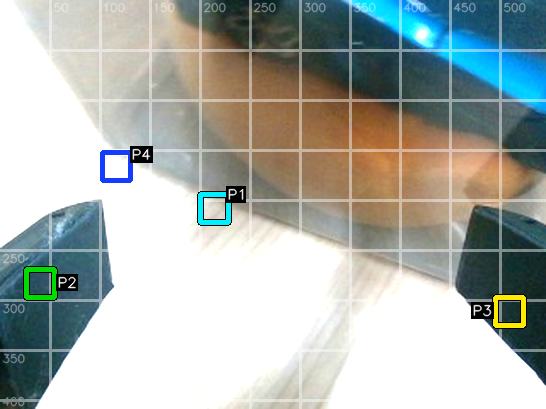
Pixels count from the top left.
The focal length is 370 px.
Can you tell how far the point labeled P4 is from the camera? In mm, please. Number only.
157
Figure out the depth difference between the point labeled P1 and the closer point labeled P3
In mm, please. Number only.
71
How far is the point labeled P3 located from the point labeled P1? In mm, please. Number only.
105
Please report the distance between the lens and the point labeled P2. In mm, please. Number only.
65
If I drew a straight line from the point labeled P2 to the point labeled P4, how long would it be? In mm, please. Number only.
100
